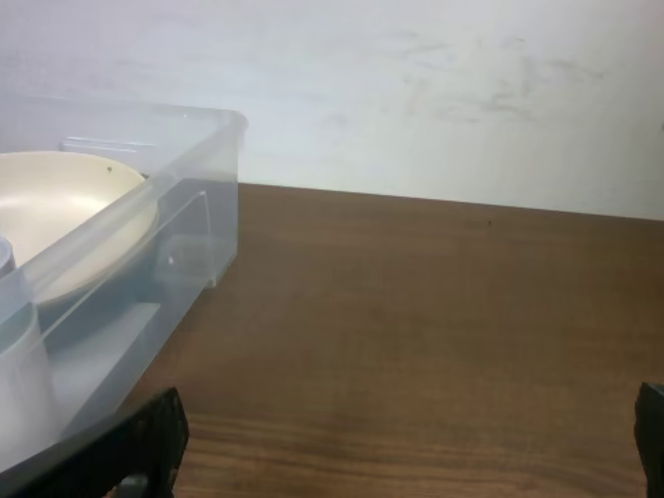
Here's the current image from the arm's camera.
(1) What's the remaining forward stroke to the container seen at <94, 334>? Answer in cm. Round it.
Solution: 13
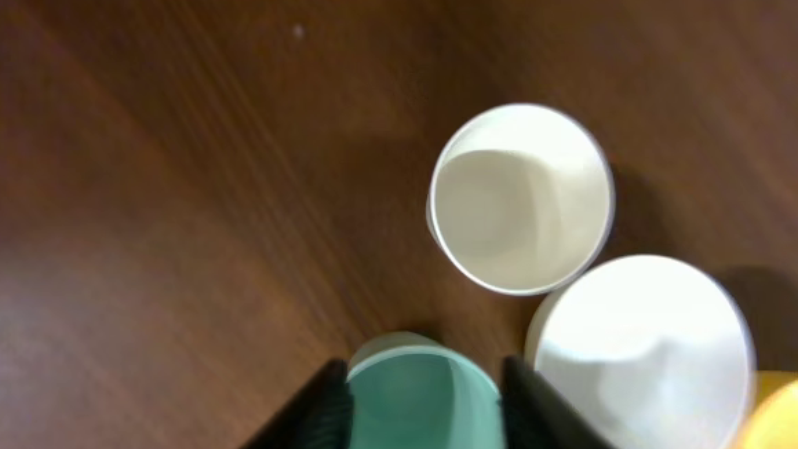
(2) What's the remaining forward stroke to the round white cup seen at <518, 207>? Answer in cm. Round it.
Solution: 18
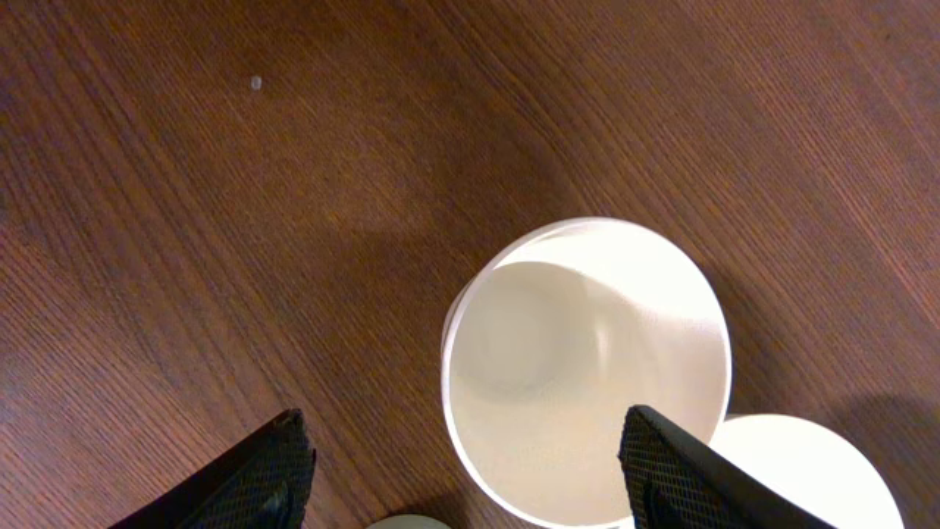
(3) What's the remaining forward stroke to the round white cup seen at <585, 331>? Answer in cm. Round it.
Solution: 9
